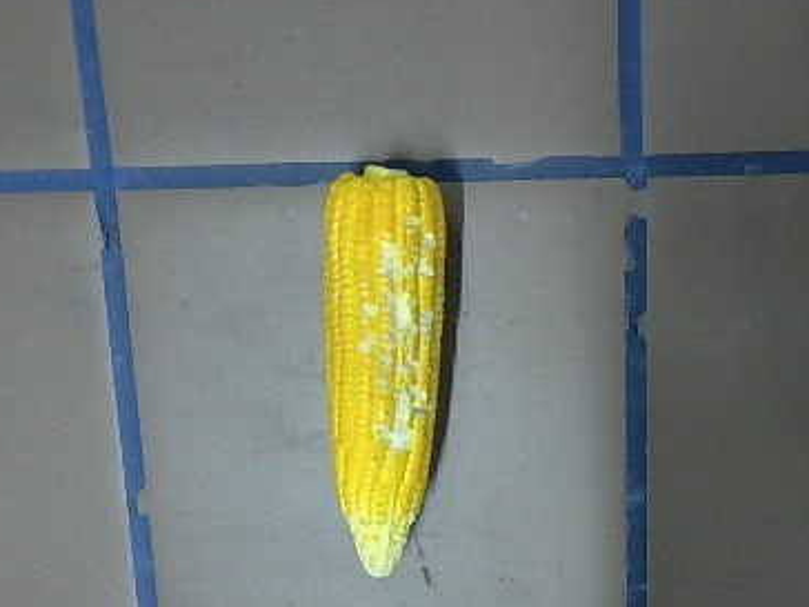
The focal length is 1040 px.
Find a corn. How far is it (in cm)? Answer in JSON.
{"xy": [385, 225], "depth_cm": 42.6}
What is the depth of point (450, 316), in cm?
47.9
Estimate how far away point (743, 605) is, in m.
0.511
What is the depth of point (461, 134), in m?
0.460
